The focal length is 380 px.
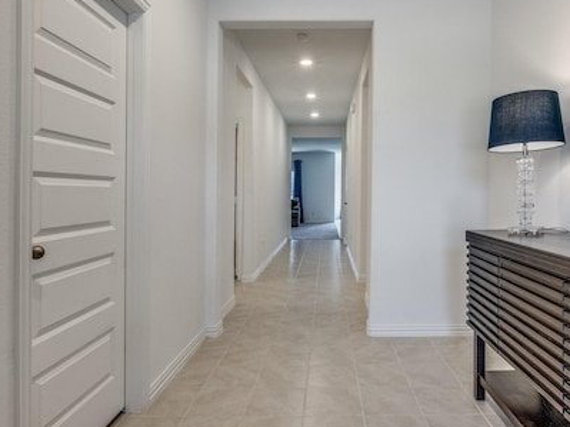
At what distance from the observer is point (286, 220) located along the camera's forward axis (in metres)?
8.71

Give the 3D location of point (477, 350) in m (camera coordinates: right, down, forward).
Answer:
(1.06, 0.75, 2.05)

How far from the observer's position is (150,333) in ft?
7.04

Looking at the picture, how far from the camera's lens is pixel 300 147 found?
12.1 m

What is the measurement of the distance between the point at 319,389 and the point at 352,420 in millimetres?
350

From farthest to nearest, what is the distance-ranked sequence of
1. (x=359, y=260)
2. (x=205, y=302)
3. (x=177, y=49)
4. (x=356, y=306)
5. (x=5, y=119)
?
(x=359, y=260) > (x=356, y=306) > (x=205, y=302) > (x=177, y=49) > (x=5, y=119)

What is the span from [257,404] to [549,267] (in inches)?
63.1

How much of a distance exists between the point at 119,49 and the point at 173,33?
56 cm

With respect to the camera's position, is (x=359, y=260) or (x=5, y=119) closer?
(x=5, y=119)

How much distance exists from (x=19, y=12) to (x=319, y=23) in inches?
88.7

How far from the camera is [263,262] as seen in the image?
5809mm

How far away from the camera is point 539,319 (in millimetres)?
1353

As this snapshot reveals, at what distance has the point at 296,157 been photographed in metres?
14.0

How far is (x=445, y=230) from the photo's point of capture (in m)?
2.90

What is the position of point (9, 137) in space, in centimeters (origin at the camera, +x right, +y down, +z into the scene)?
(-79, -22, 119)

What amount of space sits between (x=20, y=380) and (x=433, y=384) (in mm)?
2002

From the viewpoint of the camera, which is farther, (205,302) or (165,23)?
(205,302)

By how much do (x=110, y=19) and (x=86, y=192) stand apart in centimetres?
85

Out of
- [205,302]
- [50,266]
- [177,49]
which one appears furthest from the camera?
[205,302]

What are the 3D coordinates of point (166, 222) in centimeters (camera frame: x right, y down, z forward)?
(-68, 4, 233)

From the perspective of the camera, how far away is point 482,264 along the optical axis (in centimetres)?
190

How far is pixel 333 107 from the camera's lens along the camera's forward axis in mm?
6956

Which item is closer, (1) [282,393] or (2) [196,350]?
(1) [282,393]
